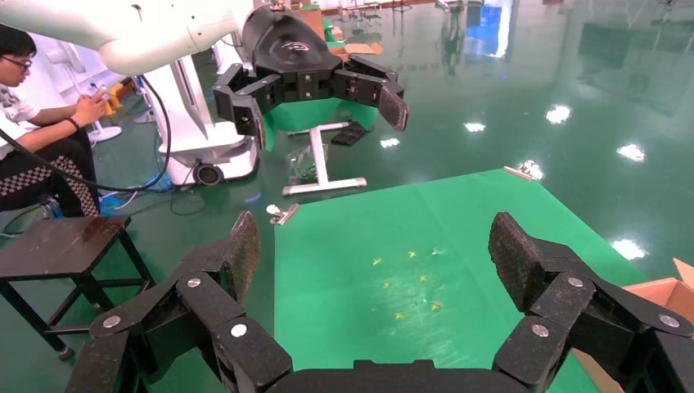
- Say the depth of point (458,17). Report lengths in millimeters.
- 4753 millimeters
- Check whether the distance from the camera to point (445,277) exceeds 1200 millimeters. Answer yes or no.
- No
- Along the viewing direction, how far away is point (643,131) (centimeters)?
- 234.1 centimeters
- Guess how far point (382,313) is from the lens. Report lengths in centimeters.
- 55.1 centimeters
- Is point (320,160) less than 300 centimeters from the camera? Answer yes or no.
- Yes
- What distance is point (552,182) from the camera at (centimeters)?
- 197.4 centimeters
